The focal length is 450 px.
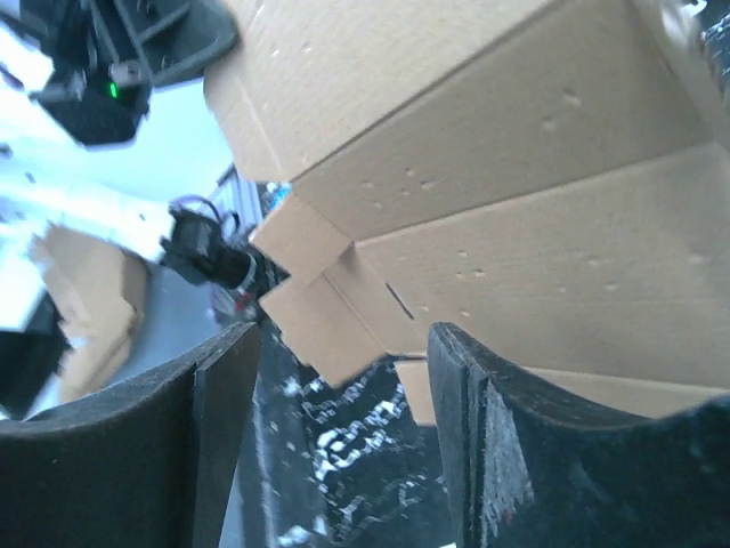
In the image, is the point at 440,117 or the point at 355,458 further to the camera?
the point at 355,458

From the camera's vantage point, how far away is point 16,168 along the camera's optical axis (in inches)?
19.43

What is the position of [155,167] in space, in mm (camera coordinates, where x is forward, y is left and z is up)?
(854, 402, 212)

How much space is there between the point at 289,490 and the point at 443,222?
0.408 meters

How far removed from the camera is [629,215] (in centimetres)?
11.8

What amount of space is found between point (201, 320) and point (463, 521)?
723 millimetres

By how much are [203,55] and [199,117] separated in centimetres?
65.0

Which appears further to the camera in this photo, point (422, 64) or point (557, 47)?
point (422, 64)

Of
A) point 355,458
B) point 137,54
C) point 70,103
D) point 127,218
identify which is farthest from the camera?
point 127,218

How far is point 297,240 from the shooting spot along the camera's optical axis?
0.832ft

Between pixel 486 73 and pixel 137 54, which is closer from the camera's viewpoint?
pixel 486 73

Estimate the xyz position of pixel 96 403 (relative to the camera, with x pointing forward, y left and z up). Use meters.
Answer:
(0.078, 0.047, -0.022)

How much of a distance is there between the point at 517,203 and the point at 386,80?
59 millimetres

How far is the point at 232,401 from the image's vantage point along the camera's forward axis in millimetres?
120

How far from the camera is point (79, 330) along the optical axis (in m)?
0.887

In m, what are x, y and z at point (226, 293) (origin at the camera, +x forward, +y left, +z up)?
(0.711, 0.221, -0.025)

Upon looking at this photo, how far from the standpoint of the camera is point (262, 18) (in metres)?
0.186

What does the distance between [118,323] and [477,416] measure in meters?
0.973

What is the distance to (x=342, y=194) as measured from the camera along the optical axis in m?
0.214

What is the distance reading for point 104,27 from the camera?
0.833 feet

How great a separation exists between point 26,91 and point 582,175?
42.3cm

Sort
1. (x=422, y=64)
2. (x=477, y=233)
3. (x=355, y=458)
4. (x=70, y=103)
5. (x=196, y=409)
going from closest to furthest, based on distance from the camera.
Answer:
(x=196, y=409), (x=422, y=64), (x=477, y=233), (x=70, y=103), (x=355, y=458)

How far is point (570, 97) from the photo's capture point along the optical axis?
0.349ft
